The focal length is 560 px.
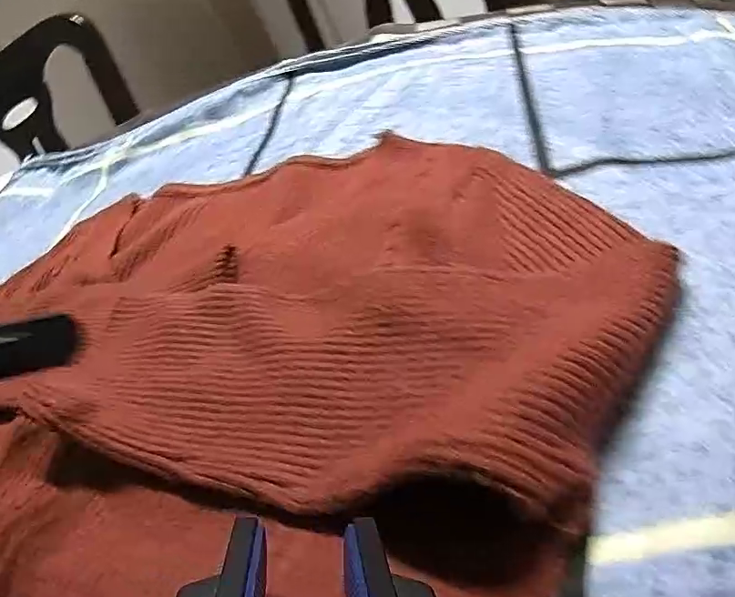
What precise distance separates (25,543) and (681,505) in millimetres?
203

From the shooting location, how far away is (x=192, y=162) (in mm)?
362

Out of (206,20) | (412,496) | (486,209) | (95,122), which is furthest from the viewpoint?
(206,20)

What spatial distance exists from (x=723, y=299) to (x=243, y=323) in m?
0.158

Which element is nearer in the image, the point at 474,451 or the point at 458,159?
the point at 474,451

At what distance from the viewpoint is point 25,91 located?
29.31 inches

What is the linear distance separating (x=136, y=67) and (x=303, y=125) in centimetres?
94.0

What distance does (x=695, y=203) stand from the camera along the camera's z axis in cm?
18.3

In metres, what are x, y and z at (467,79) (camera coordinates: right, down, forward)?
(0.061, -0.131, 0.314)

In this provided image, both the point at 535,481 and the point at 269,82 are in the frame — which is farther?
the point at 269,82

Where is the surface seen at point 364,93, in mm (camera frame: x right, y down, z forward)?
(1, -130, 339)

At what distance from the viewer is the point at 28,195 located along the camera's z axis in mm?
457

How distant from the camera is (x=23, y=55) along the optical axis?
704 mm

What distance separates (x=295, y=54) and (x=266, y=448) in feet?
3.429

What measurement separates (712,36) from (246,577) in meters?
0.391

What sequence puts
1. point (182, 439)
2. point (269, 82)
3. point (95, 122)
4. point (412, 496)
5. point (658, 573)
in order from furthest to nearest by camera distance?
point (95, 122), point (269, 82), point (182, 439), point (412, 496), point (658, 573)

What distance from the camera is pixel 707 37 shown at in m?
0.288

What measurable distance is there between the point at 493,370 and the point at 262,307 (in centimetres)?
8.6

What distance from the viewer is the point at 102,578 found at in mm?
135

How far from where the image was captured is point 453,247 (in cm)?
19.4

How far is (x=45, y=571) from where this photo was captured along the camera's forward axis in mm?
142

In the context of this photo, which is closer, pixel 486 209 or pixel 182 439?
pixel 182 439

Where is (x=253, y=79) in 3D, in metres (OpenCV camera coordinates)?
(-0.082, -0.173, 0.407)
